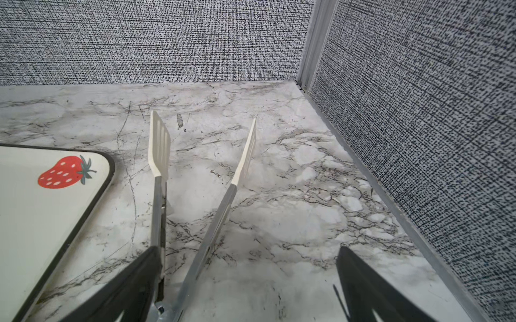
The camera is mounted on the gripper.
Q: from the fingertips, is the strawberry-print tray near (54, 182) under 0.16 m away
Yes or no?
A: no
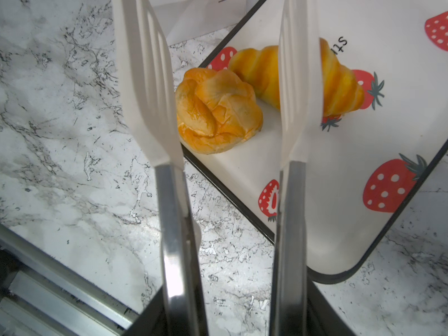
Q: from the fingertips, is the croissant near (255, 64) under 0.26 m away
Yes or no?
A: yes
